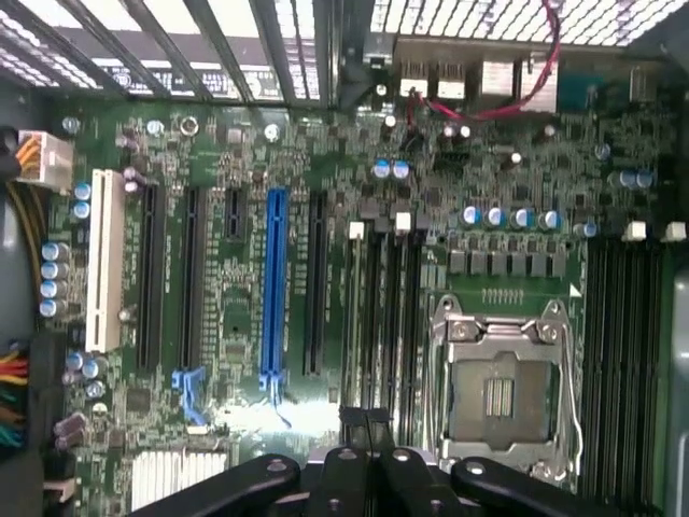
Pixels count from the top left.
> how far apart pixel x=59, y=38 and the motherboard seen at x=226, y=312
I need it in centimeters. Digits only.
13.2
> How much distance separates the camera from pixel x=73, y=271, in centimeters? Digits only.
21.0
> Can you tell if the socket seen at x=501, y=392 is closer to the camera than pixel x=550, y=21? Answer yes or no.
no
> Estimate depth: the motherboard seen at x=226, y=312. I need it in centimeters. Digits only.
21.3
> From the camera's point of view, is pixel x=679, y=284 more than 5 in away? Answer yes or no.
yes
